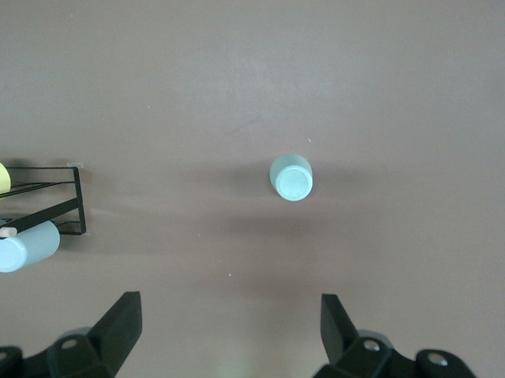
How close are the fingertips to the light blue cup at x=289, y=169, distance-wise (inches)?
12 in

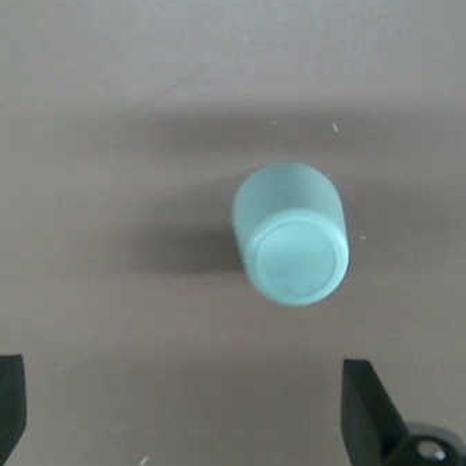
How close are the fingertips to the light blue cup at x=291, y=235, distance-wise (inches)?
5 in

